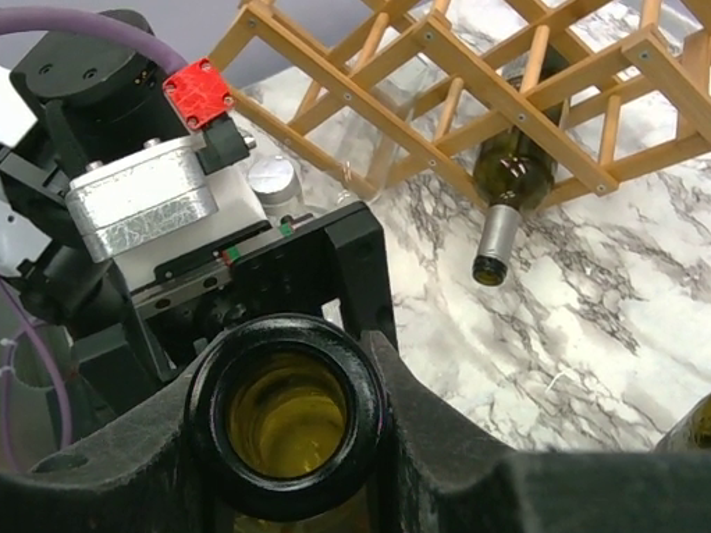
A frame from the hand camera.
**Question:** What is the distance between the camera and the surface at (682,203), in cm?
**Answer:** Looks like 62.1 cm.

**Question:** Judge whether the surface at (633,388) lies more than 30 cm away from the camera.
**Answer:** Yep.

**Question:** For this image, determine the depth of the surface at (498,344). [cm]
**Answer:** About 56.5 cm.

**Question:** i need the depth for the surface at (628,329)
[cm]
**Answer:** About 55.7 cm.

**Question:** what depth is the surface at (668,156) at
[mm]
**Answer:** That's 498 mm.

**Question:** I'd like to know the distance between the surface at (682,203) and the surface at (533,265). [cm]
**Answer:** Around 16.6 cm, point to point.

